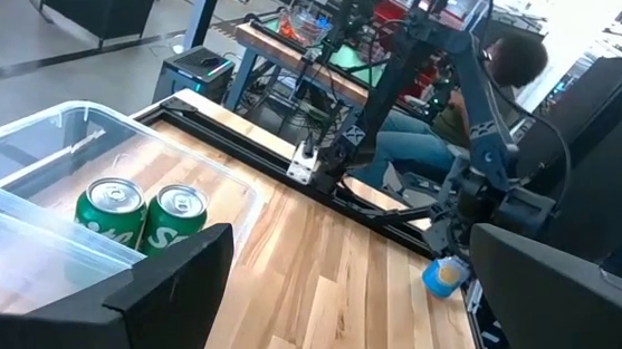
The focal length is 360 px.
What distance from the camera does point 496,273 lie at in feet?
0.300

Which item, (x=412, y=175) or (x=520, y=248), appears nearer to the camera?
(x=520, y=248)

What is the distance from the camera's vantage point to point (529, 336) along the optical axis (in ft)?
0.260

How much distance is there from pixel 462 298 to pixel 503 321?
2.401 feet

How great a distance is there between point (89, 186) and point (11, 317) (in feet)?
1.289

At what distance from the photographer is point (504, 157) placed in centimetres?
51.1

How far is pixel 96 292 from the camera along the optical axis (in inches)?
2.57

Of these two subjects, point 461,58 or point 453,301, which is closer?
point 461,58

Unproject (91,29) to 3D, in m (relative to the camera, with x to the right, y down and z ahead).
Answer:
(-1.650, -1.092, 2.769)

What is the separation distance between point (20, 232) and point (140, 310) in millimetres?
295

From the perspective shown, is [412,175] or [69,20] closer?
[412,175]

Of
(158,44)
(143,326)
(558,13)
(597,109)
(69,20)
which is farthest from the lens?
(558,13)

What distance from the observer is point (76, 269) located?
0.315m

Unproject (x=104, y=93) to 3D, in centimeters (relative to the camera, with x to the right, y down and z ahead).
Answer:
(-130.9, -51.8, 233.7)

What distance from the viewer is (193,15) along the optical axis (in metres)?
3.025

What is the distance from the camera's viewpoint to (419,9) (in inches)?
23.38

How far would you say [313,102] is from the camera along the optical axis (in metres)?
2.847

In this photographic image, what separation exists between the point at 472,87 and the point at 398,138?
1641 mm

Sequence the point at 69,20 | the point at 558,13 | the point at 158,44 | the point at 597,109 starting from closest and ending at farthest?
the point at 597,109
the point at 69,20
the point at 158,44
the point at 558,13

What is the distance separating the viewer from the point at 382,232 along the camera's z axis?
2.597 feet

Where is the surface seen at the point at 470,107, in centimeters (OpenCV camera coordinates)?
(24.8, -10.4, 55.0)

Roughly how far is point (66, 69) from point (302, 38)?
155.2cm

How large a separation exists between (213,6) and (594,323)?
340.4cm
